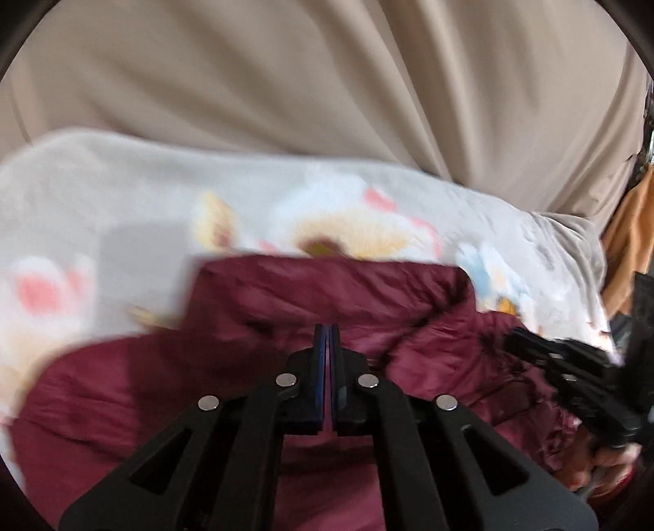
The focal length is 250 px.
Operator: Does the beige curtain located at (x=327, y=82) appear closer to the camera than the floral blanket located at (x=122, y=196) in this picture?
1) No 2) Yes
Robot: 1) No
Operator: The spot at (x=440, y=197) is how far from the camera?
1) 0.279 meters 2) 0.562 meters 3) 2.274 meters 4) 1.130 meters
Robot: 1) 0.279 meters
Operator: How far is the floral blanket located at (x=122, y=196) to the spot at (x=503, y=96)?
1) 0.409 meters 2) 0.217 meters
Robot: 1) 0.409 meters
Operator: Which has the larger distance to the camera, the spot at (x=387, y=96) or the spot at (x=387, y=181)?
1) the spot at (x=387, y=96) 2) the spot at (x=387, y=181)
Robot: 2) the spot at (x=387, y=181)
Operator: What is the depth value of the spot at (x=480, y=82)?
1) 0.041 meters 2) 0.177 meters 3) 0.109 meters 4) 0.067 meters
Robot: 2) 0.177 meters
